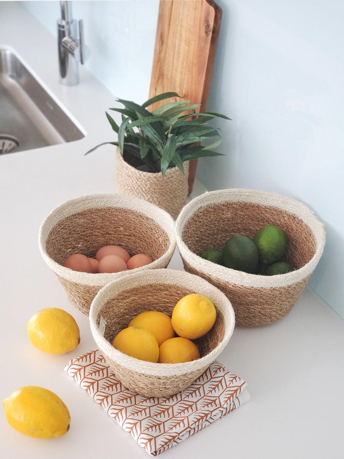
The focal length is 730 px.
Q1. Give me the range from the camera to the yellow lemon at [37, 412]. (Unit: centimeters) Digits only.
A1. 87.5

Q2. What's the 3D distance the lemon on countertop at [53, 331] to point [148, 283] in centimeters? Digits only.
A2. 14.1

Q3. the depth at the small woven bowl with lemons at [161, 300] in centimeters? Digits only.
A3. 100.6

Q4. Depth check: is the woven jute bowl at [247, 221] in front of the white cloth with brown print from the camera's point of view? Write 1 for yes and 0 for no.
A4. 0

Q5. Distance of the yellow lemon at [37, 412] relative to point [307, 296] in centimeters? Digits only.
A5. 46.1

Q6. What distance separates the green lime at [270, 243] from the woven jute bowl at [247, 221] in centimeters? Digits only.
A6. 8.6

